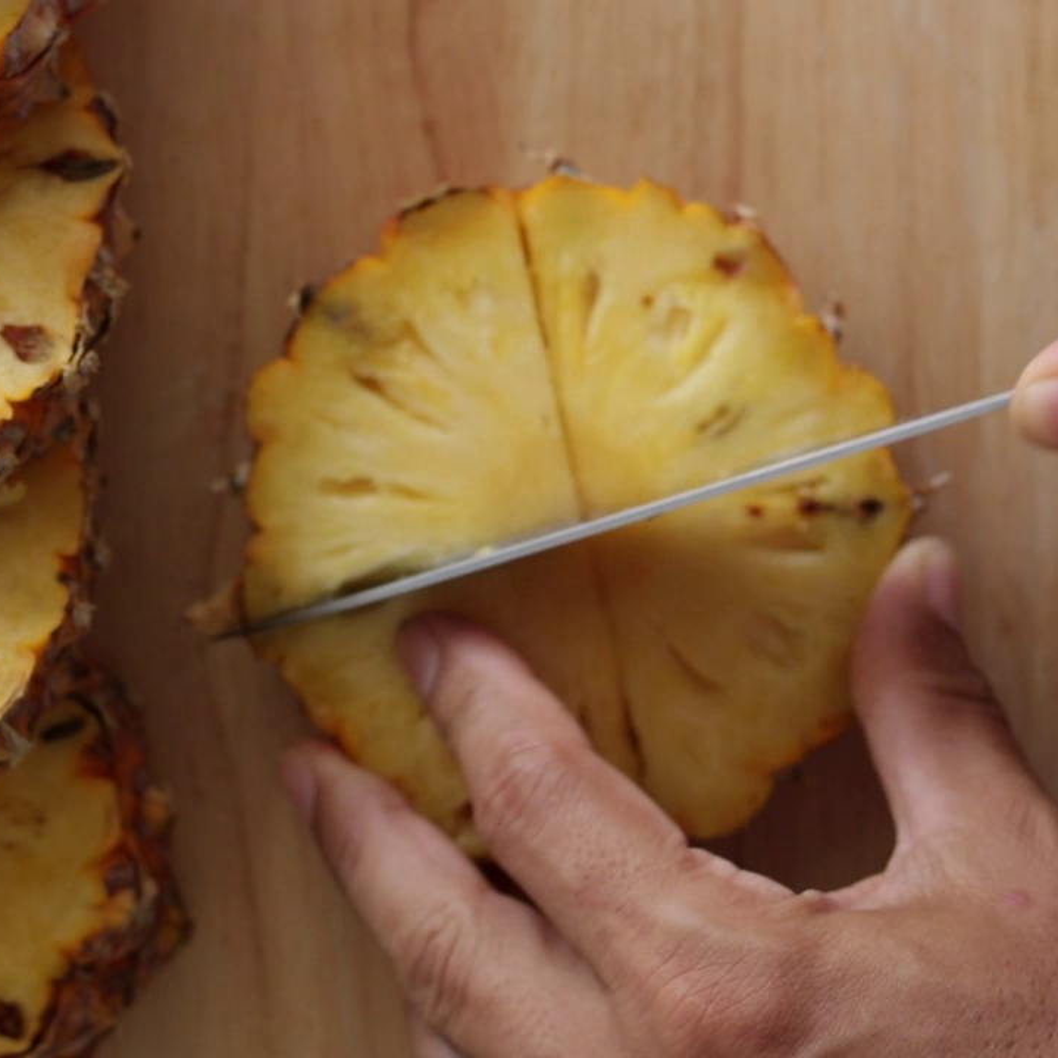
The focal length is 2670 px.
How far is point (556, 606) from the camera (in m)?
0.508
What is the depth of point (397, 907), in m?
0.504
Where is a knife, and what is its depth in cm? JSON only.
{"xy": [620, 520], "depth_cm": 48.9}
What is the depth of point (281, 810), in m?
0.542
